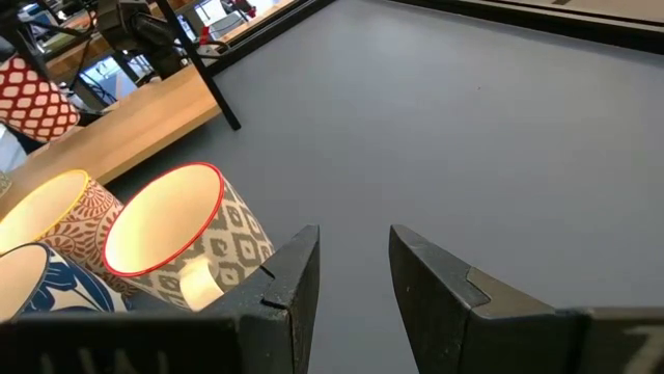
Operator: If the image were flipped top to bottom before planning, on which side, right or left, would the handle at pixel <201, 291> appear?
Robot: left
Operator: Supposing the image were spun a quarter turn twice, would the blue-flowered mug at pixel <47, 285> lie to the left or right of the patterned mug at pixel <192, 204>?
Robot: right
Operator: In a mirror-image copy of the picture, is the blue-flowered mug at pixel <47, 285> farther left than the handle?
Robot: no
